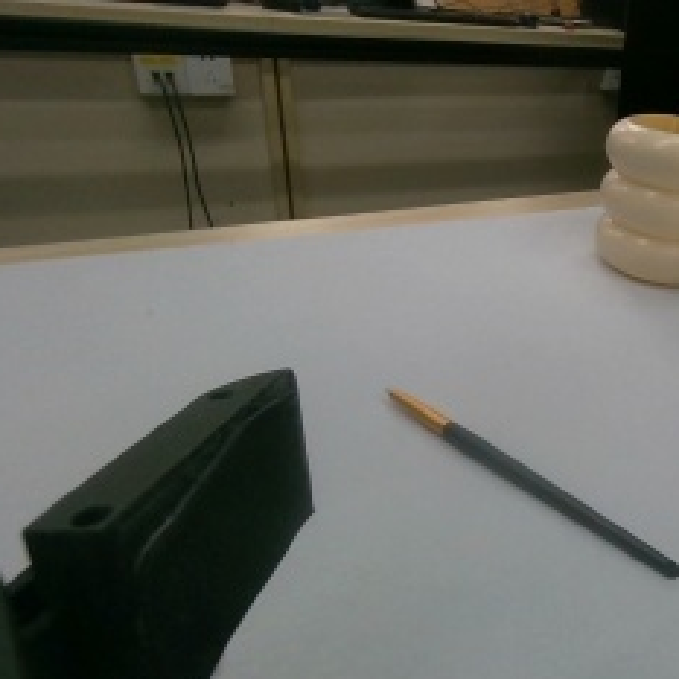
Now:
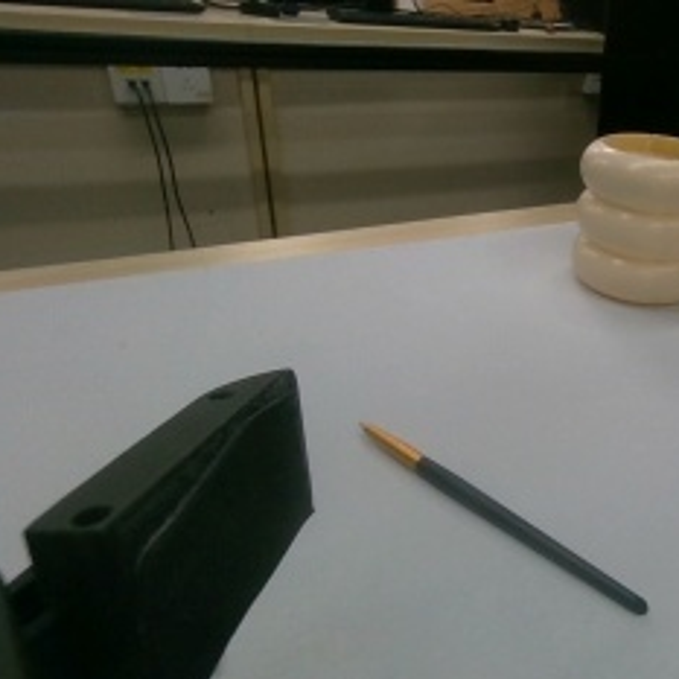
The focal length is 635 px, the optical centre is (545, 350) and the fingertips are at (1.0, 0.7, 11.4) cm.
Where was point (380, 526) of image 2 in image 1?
[406, 489]
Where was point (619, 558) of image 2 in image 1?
[649, 524]
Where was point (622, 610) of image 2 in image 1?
[653, 574]
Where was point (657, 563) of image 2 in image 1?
out of view
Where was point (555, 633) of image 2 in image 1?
[585, 596]
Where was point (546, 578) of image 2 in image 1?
[575, 542]
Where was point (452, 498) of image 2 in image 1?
[480, 463]
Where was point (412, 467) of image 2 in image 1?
[439, 432]
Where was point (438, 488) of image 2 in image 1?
[466, 452]
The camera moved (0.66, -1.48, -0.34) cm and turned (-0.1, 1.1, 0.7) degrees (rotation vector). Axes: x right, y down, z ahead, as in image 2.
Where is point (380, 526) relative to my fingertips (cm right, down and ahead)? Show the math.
In image 1: (406, 489)
Lens distortion: small
Corrected for the turn = (406, 489) rotated by (0.1, -1.1, -0.7) degrees = (395, 490)
Disparity in y = 490 - 526 = -36 px
Pixels from centre = 490 - 350 = 140 px
Depth = (focal length × move down - pixels from centre × move ahead) / disparity = (635 × (-1.48) - 140 × (-0.34)) / (-36) = (-939.8 - (-47.6)) / (-36) = -892.2 / (-36) = 24.8 cm
Right of the camera = (x - centre x) × depth / focal length = (380 - 545) × 24.8 / 635 = -6.4 cm
Down from the camera = (y - centre y) × depth / focal length = (526 - 350) × 24.8 / 635 = 6.9 cm
Offset = (right, down, depth) - fingertips = (-6.4, 6.9, 24.8) - (1.0, 0.7, 11.4) = (-7.4, 6.2, 13.4) cm
Is that point where the fingertips would close? no
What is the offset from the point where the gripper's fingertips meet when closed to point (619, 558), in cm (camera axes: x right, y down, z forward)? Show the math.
In image 1: (649, 524)
Lens distortion: small
Corrected for the turn = (649, 524) rotated by (0.1, -1.1, -0.7) degrees = (639, 521)
Disparity in y = 521 - 558 = -37 px
Pixels from centre = 521 - 350 = 171 px
Depth = (focal length × move down - pixels from centre × move ahead) / disparity = (635 × (-1.48) - 171 × (-0.34)) / (-37) = (-939.8 - (-58.14)) / (-37) = -881.66 / (-37) = 23.8 cm
Right of the camera = (x - centre x) × depth / focal length = (619 - 545) × 23.8 / 635 = 2.8 cm
Down from the camera = (y - centre y) × depth / focal length = (558 - 350) × 23.8 / 635 = 7.8 cm
Offset = (right, down, depth) - fingertips = (2.8, 7.8, 23.8) - (1.0, 0.7, 11.4) = (1.8, 7.1, 12.4) cm
Is that point where the fingertips would close? no
